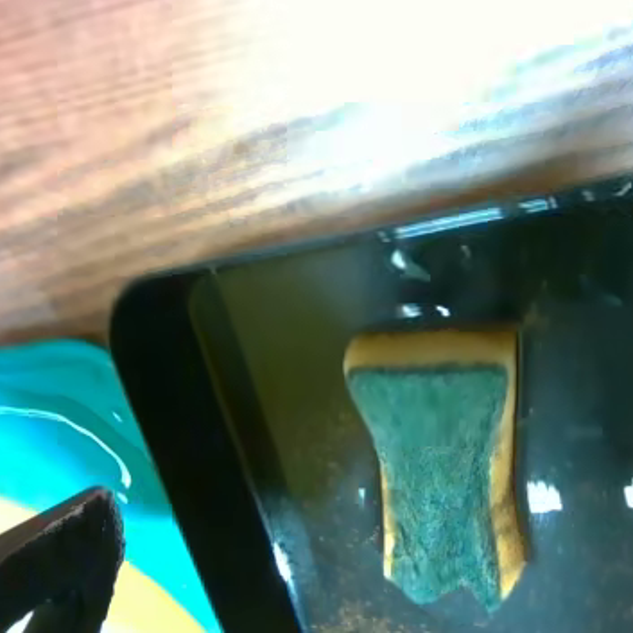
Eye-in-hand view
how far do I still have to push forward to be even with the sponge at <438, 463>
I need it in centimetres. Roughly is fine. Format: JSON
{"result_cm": 8}
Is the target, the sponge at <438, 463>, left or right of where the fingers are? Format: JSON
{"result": "right"}
